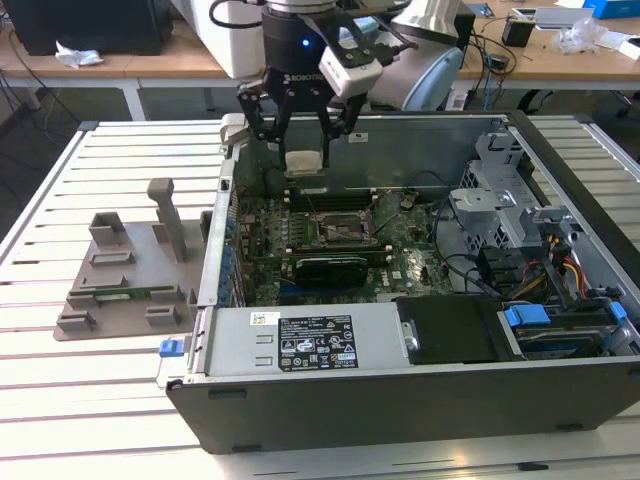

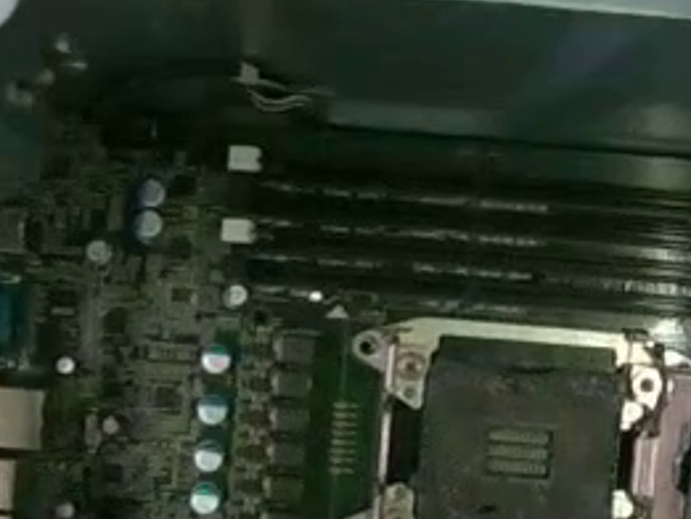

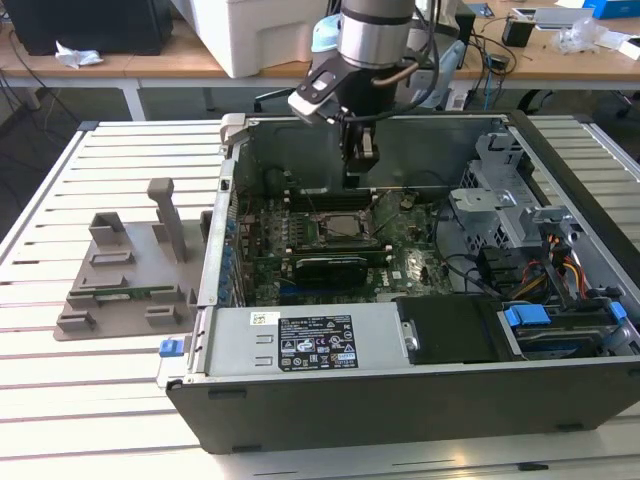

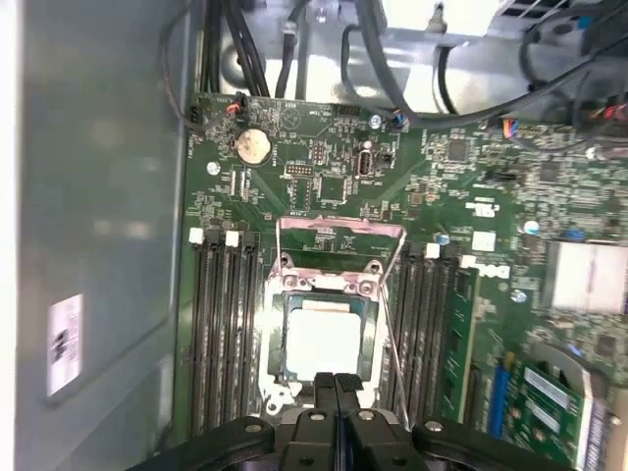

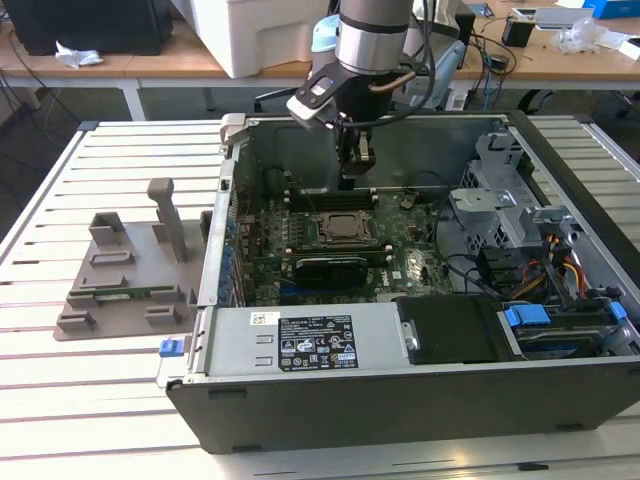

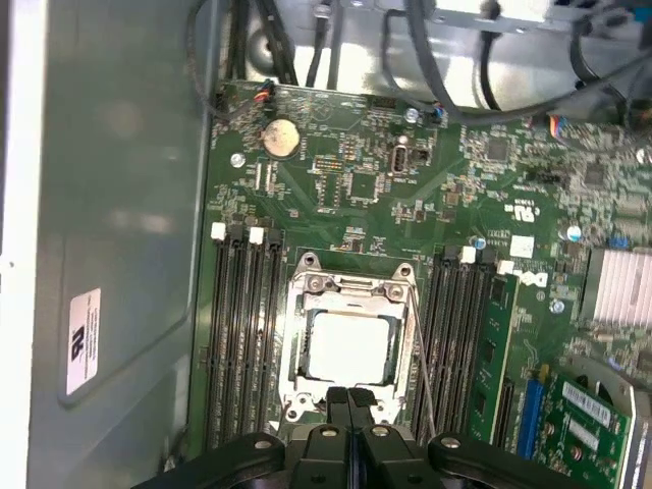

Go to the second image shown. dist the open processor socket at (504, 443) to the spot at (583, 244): 6.4 cm
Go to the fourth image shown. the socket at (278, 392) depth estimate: 24.4 cm
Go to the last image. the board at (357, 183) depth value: 23.3 cm
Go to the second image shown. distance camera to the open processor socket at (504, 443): 31.5 cm
